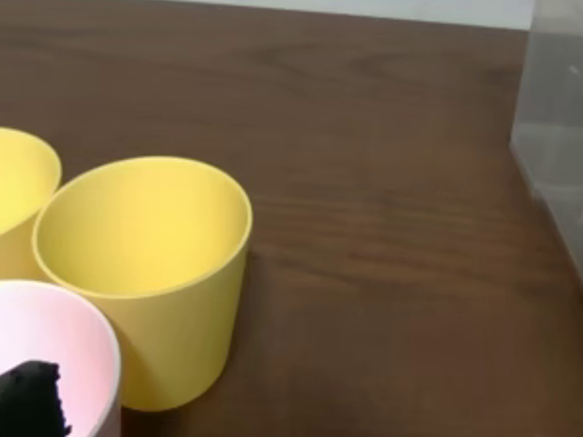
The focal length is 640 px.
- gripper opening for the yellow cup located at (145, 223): 6 cm
